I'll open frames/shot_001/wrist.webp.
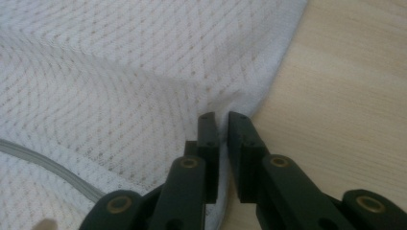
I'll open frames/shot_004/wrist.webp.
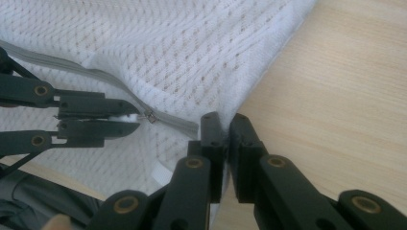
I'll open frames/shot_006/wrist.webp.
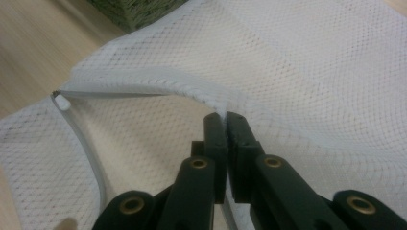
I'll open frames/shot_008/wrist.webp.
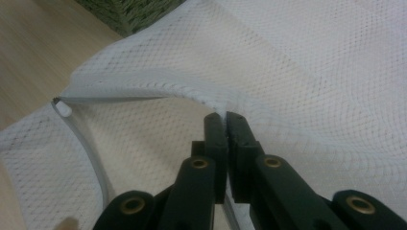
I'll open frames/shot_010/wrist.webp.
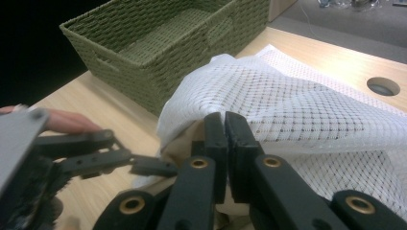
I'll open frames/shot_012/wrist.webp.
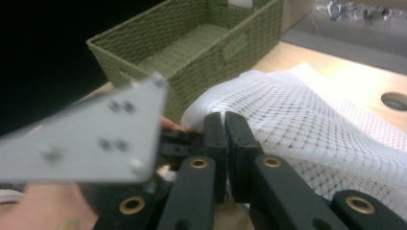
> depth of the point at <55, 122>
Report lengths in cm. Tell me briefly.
Close to 9.2 cm.
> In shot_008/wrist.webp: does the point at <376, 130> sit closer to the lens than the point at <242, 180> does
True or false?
False
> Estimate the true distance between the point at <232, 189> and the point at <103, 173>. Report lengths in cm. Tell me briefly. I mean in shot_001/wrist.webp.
~7.1 cm
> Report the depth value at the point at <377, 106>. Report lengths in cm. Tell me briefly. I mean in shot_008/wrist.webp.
About 22.1 cm from the camera.
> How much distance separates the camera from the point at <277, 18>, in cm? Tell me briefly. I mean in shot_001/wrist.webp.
Estimated at 11.6 cm.
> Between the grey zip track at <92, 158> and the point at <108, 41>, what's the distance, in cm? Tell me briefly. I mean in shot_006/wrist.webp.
13.6 cm
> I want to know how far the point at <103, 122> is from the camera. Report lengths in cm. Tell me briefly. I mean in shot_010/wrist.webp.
I'd estimate 38.4 cm.
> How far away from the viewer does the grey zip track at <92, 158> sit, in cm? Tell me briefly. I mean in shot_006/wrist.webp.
The grey zip track at <92, 158> sits about 20.0 cm away.
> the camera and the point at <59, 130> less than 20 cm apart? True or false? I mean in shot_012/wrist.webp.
True
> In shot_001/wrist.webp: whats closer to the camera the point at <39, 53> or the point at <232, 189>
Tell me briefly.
The point at <232, 189> is nearer.
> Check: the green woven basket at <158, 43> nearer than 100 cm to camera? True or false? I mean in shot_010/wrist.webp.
True
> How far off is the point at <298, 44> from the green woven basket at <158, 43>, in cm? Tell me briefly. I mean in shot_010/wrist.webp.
Straight line: 33.2 cm.
